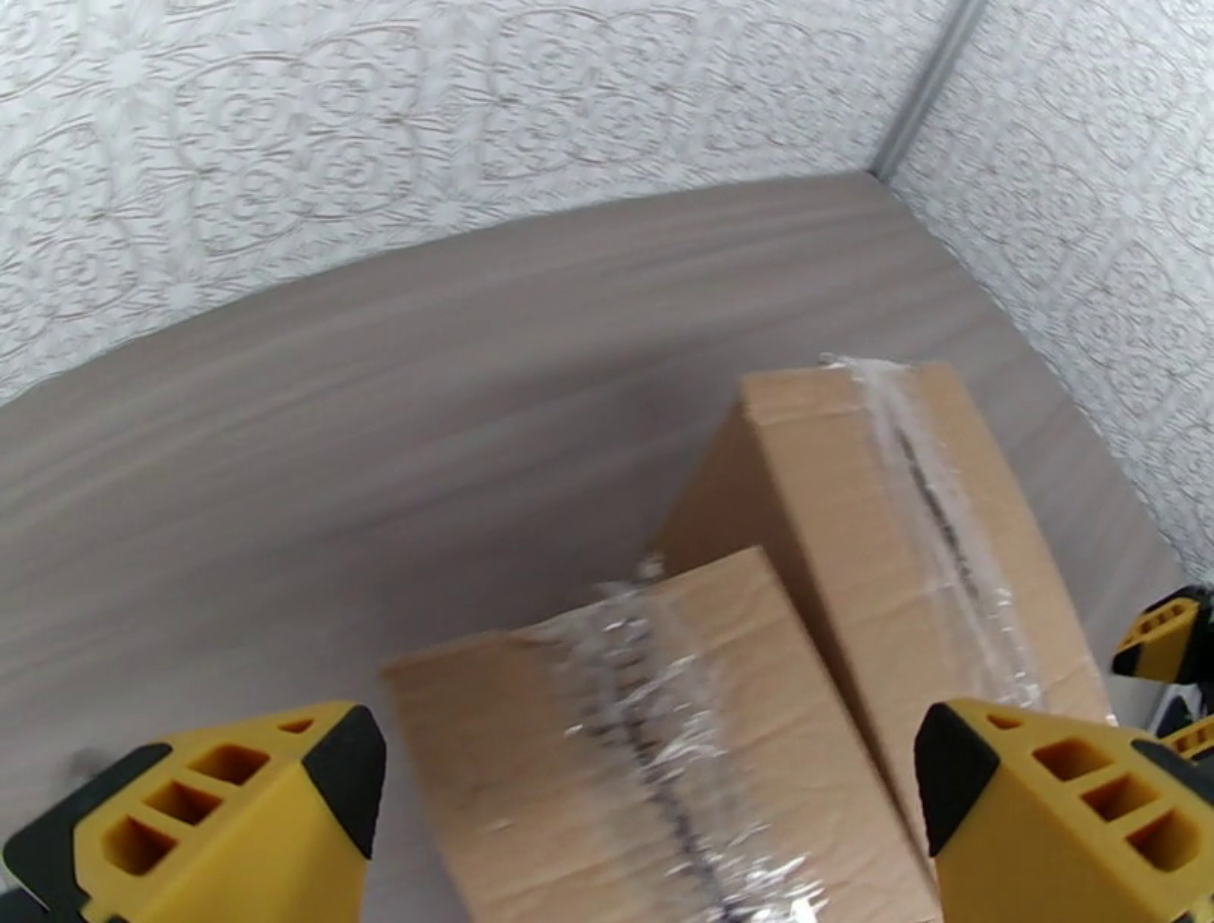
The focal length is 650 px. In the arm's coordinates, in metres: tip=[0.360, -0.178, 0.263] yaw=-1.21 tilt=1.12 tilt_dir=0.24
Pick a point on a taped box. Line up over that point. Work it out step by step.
Taped box: pixel (647, 755)
Going straight down, the gripper lands at: (576, 791)
Offset right in the picture ≈ 0.021 m
Offset up in the picture ≈ 0.012 m
Picture right, in the arm's axes = (cos(yaw), sin(yaw)) = (cos(-1.21), sin(-1.21)) = (0.353, -0.936)
Picture up, in the arm's axes = (-sin(yaw), cos(yaw)) = (0.936, 0.353)
Move = offset right × picture right + offset up × picture up = 0.021 × (0.353, -0.936) + 0.012 × (0.936, 0.353) = (0.019, -0.015) m
New position = tip + move = (0.360, -0.178) + (0.019, -0.015) = (0.379, -0.193) m
Length of the move = √(0.019² + (-0.015)²) = 0.024 m
Lined up before the move (within 0.02 m)? 0.024 ≥ 0.02, so no
